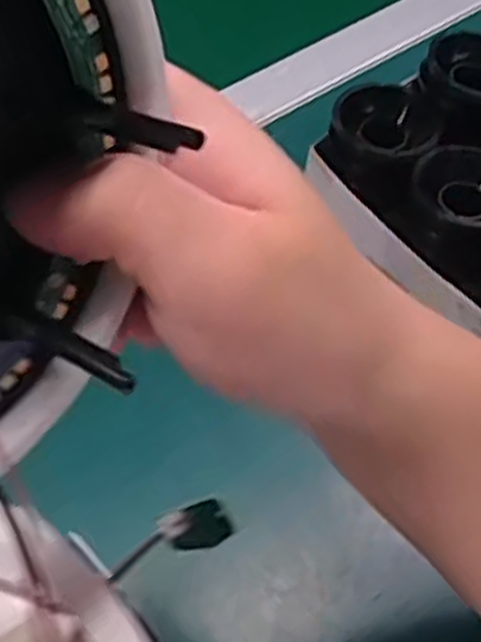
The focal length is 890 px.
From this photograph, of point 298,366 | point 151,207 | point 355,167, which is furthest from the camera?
point 355,167

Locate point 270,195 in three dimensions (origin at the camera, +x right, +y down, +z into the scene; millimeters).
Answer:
(6, -27, 191)

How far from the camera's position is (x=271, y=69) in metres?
0.849

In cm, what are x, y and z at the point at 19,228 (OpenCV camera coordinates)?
(-4.8, -2.0, 19.1)

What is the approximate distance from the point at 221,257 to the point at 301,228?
22 millimetres

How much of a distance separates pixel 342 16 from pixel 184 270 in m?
0.774

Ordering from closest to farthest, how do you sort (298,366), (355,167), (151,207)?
(151,207)
(298,366)
(355,167)

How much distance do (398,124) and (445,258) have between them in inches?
3.57

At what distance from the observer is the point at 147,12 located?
17.4 centimetres

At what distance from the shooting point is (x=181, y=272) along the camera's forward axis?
18.1cm

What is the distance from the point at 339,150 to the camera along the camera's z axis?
48.0 cm

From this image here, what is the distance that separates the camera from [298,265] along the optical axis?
0.622 feet

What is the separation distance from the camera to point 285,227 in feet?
0.620

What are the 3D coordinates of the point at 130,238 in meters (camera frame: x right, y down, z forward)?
(-0.022, -0.017, 0.179)

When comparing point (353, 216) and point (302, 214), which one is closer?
point (302, 214)

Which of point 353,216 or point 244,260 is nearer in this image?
point 244,260

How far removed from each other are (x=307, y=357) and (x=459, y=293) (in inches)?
10.42

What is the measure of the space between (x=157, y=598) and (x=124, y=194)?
287 mm

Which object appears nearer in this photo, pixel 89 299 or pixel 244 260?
pixel 244 260

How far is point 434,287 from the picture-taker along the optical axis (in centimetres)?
45.6

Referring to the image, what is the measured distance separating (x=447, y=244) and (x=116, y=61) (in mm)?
289

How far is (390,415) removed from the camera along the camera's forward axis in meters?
0.227

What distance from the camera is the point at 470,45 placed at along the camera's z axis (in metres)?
0.507
